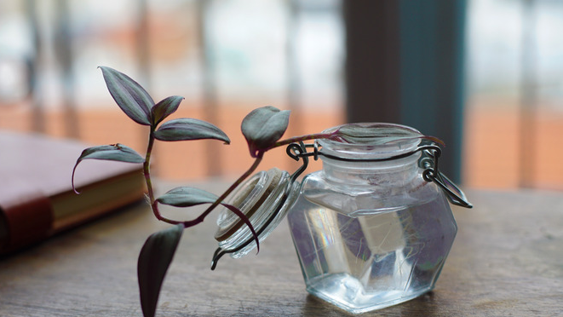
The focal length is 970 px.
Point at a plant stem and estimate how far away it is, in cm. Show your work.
Position in the image: (148, 173)
Edge pixels: (150, 126), (156, 217)
Size in pixels = √((156 − 150)² + (217 − 126)²) = 91 px
Physical size ≈ 4.1 cm
Distance = focal length × physical size ÷ size in pixels = 970 × 4.1 ÷ 91 = 43.7 cm
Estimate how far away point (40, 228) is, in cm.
58.1
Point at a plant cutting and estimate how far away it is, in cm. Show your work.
Position in the image: (269, 186)
Edge pixels: (75, 165), (467, 206)
Size in pixels = √((467 − 75)² + (206 − 165)²) = 394 px
Physical size ≈ 17.5 cm
Distance = focal length × physical size ÷ size in pixels = 970 × 17.5 ÷ 394 = 43.1 cm
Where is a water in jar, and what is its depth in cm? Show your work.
Position in the image: (370, 251)
Edge pixels: (299, 256), (450, 244)
Size in pixels = √((450 − 299)² + (256 − 244)²) = 151 px
Physical size ≈ 7.1 cm
Distance = focal length × physical size ÷ size in pixels = 970 × 7.1 ÷ 151 = 45.6 cm
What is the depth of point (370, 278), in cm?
44.9
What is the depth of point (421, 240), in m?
0.451
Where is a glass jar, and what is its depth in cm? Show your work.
Position in the image: (357, 218)
Edge pixels: (219, 221), (469, 205)
Size in pixels = √((469 − 219)² + (221 − 205)²) = 251 px
Physical size ≈ 11.6 cm
Distance = focal length × physical size ÷ size in pixels = 970 × 11.6 ÷ 251 = 44.8 cm
